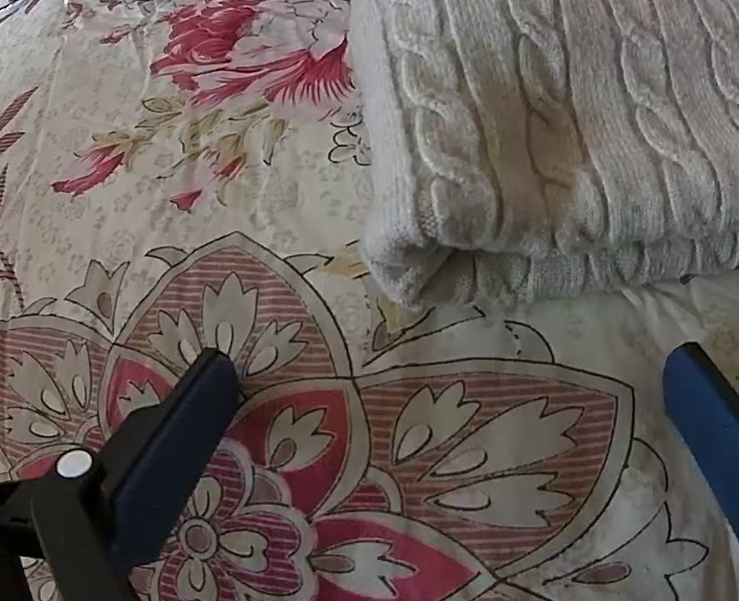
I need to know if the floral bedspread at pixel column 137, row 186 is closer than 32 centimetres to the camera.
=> yes
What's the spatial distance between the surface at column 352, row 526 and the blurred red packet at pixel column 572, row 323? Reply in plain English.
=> This photo doesn't show any blurred red packet.
